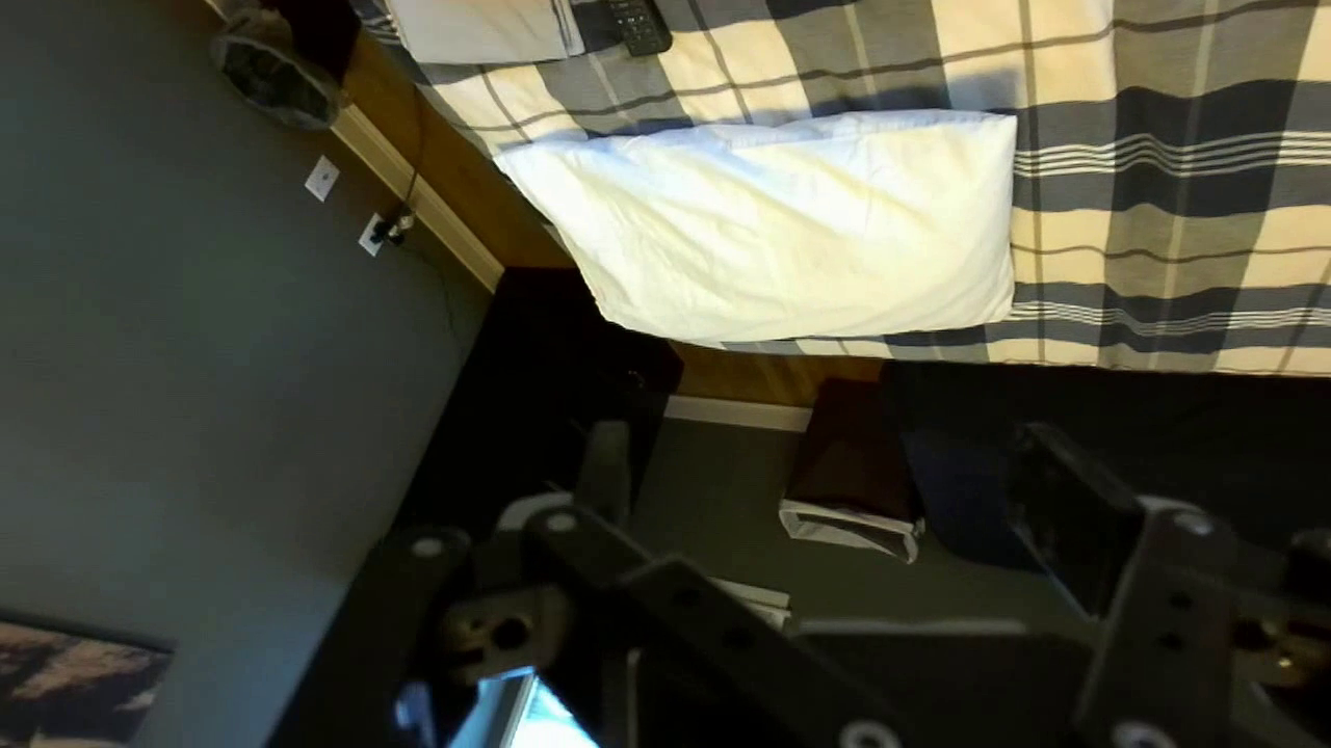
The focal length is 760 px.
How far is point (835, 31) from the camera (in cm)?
78.7
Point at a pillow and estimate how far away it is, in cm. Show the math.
Location: (815, 226)
Endpoints: (564, 240), (1009, 216)
Size in the image = sqrt((1009 - 564)^2 + (240 - 216)^2) = 446 px
Physical size: about 60.6 cm
Distance = focal length * physical size / size in the image = 760 * 60.6 / 446 = 103.3 cm
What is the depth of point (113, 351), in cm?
174.8
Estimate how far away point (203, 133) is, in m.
1.88
